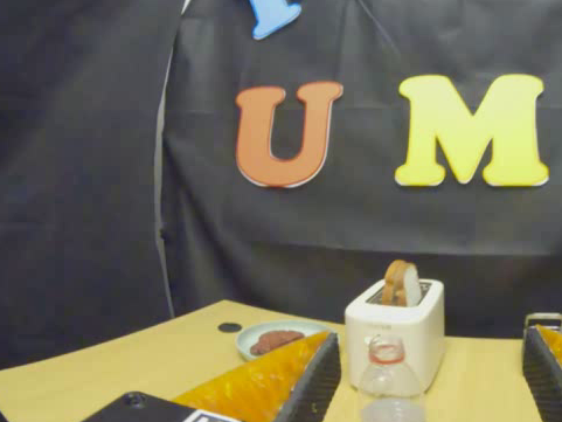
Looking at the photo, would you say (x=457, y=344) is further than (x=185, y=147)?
No

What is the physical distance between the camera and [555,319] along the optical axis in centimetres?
49.1

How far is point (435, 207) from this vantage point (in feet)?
2.535

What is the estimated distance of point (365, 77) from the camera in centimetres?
89.6

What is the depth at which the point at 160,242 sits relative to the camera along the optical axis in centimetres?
125.9

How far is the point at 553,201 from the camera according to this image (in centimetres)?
62.9

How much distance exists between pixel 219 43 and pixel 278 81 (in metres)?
0.350

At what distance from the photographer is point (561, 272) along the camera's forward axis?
61.5cm

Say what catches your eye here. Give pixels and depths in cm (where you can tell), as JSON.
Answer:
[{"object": "clear plastic bottle", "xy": [391, 414]}, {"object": "white toaster", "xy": [395, 327], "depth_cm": 45.2}]

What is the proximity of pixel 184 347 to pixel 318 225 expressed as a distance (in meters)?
0.460

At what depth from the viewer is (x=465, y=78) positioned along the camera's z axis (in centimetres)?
75.3

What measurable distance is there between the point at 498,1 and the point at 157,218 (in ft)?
4.060

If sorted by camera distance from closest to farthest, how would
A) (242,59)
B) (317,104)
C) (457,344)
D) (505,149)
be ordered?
(457,344), (505,149), (317,104), (242,59)

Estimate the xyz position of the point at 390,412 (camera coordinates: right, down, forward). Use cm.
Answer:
(7.6, 20.2, 28.3)

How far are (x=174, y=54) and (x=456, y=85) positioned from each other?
0.992m

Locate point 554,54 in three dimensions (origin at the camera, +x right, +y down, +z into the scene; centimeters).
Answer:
(59.0, -42.3, 63.8)

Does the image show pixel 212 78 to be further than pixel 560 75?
Yes

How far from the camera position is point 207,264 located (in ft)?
3.840
